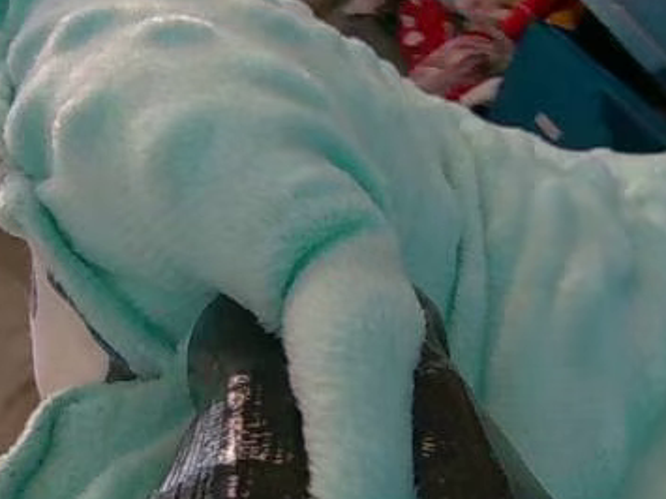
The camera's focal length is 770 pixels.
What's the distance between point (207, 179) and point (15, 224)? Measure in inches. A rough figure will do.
2 inches
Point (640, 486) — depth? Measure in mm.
108 millimeters
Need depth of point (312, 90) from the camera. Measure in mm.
101 millimeters
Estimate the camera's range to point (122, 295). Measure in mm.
105 millimeters
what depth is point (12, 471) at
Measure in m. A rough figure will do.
0.10 meters
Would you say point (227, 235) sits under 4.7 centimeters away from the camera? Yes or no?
No
